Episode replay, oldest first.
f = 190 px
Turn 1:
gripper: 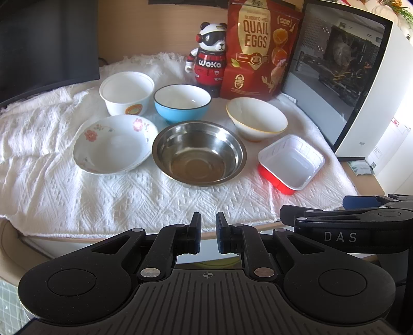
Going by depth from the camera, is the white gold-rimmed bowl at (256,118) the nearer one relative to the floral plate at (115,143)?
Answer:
Nope
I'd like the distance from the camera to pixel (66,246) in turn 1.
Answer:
9.4 in
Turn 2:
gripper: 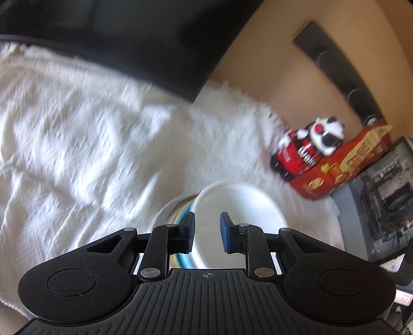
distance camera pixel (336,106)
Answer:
18.3 in
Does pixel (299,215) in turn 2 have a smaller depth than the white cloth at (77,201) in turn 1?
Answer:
Nope
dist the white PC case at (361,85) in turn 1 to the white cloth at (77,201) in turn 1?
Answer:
26.9 in
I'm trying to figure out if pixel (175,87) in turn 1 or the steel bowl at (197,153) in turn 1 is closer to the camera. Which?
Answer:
The steel bowl at (197,153) in turn 1
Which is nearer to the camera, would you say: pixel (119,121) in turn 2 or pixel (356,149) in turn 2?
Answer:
Pixel (119,121) in turn 2
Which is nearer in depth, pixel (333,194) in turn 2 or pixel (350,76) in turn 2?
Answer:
Pixel (350,76) in turn 2
